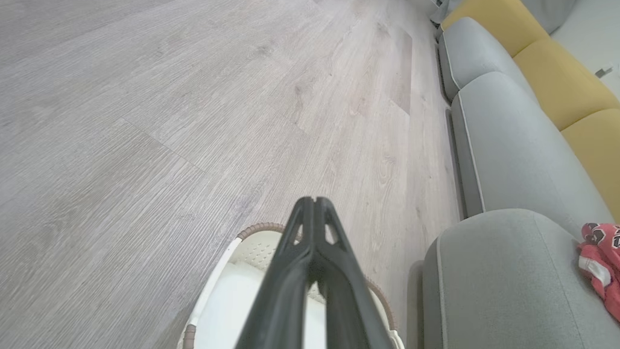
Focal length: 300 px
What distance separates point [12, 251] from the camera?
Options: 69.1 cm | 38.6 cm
38.6 cm
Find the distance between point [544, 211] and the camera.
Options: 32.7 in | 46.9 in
32.7 in
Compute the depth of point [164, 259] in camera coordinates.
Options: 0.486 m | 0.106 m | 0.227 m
0.486 m
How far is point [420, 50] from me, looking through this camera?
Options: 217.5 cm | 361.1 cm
217.5 cm
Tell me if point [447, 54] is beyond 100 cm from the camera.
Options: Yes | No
Yes
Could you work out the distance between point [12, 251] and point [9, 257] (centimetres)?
0.9 cm.
